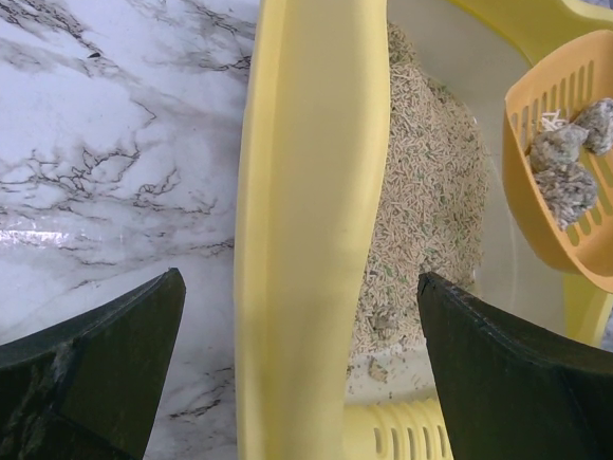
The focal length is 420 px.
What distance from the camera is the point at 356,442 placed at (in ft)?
0.666

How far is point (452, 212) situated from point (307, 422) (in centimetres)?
25.1

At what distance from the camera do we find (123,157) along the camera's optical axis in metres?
0.251

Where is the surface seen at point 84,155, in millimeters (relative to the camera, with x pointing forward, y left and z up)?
(241, 129, 43)

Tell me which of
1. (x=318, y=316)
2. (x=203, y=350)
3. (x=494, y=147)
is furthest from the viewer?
(x=494, y=147)

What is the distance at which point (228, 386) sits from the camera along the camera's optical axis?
264 millimetres

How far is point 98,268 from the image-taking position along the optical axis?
0.236 metres

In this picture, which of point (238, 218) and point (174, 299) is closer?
point (174, 299)

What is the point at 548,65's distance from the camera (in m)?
0.184

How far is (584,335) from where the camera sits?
0.300 meters

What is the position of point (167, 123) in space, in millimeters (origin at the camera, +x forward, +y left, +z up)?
(268, 89, 69)

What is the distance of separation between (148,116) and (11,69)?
7.3 centimetres

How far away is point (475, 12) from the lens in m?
0.309

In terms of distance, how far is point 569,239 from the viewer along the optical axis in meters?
0.191

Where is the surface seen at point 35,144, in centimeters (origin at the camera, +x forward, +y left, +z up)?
(22.9, 14.9, 4.7)

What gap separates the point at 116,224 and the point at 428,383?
10.68 inches

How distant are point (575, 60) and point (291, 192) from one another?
0.151 metres

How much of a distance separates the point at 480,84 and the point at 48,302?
15.07 inches

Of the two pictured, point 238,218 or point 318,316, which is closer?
point 318,316

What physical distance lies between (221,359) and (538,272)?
283 millimetres

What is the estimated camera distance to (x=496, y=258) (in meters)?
0.393

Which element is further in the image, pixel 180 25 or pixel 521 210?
pixel 180 25

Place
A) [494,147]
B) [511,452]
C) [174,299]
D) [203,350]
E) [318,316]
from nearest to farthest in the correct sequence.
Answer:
[511,452] → [174,299] → [318,316] → [203,350] → [494,147]
